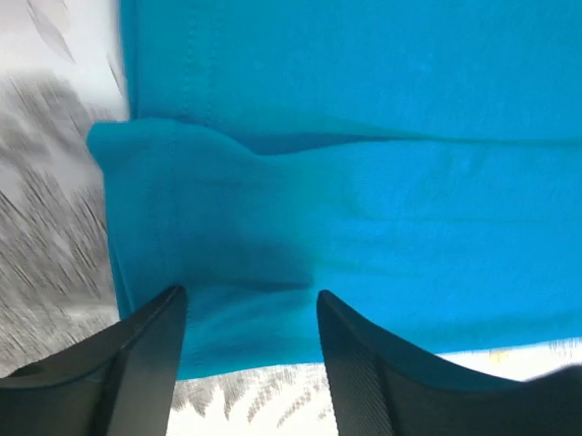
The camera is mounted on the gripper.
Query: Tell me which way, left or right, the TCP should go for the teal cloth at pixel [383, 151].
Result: For the teal cloth at pixel [383, 151], it's right.
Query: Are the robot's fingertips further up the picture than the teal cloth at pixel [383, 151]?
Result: No.
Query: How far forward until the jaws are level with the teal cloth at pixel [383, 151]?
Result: Estimated 2.9 cm.
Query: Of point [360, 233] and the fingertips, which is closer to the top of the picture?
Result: Point [360, 233] is nearer the top of the picture than the fingertips.
